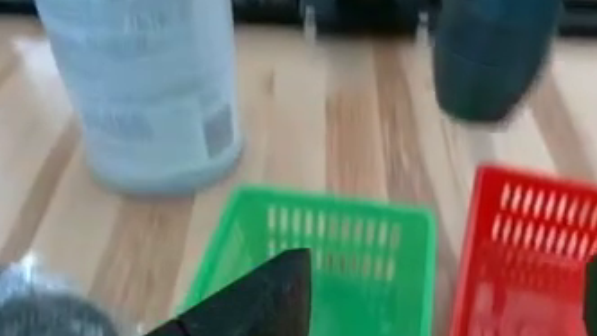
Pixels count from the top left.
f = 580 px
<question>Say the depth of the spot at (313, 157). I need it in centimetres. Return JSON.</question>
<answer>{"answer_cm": 43.7}</answer>
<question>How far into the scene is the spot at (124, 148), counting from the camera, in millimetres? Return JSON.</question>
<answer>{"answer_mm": 385}</answer>
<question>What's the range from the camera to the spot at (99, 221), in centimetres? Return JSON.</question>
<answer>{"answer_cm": 39.3}</answer>
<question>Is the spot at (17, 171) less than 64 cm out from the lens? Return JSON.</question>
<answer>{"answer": true}</answer>
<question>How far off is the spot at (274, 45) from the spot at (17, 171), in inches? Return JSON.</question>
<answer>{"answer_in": 9.4}</answer>
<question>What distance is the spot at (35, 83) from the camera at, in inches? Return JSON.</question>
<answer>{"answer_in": 19.9}</answer>
